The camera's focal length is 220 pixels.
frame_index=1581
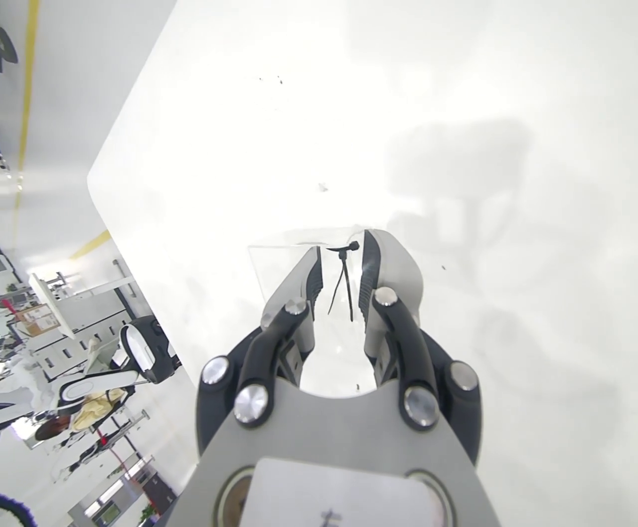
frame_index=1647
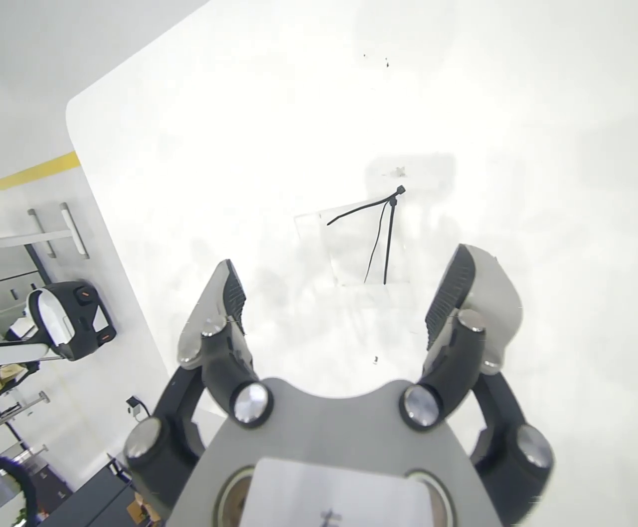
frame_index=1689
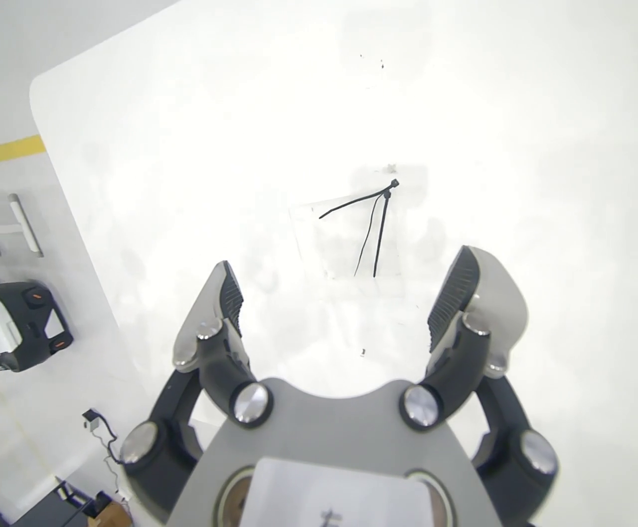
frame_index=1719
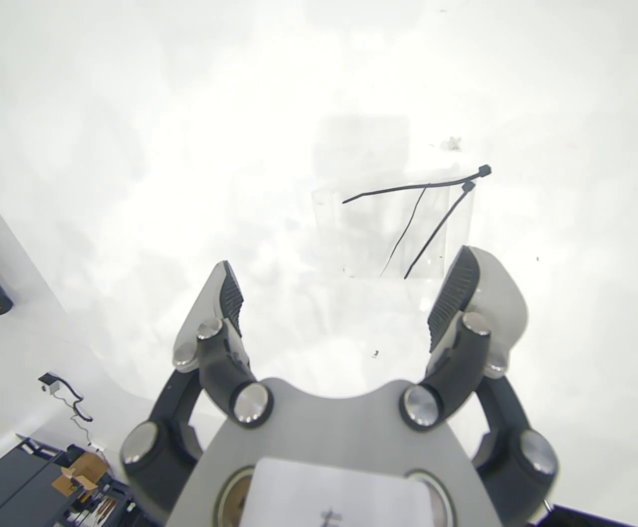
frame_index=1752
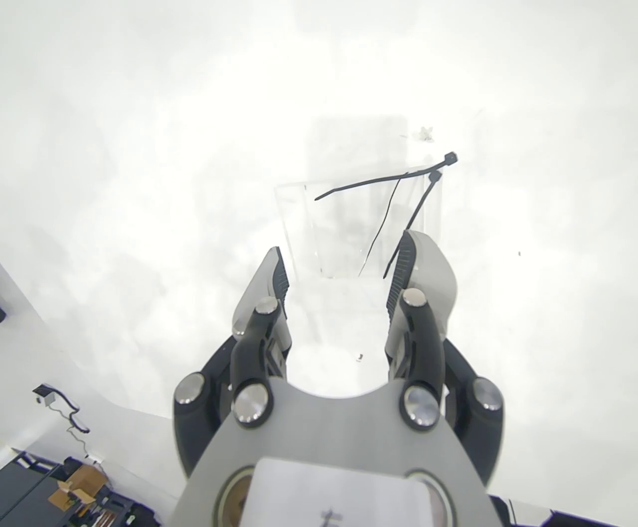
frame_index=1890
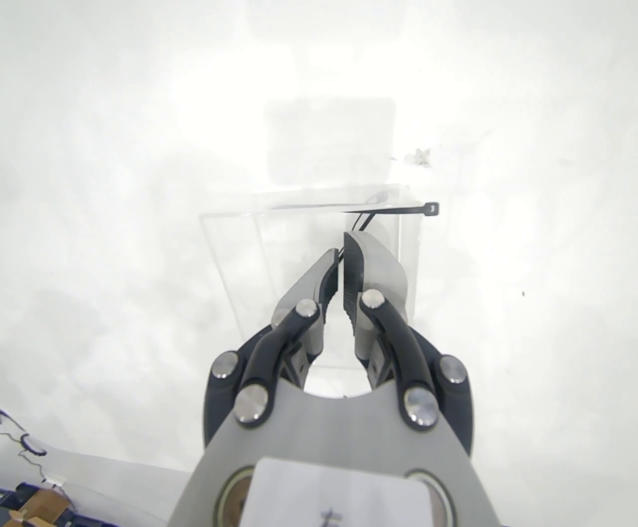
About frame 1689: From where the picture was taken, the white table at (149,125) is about 27.3 cm away.
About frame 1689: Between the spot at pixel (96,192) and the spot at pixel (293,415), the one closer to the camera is the spot at pixel (293,415).
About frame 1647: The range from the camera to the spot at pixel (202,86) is 24.2 cm.
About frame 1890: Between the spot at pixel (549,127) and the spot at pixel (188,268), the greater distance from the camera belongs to the spot at pixel (188,268).
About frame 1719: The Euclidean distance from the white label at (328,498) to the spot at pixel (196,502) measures 2.7 cm.
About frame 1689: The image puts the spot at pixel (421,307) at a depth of 22.8 cm.
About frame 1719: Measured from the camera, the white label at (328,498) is 4.4 cm away.
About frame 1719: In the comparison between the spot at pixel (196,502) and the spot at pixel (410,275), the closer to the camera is the spot at pixel (196,502).
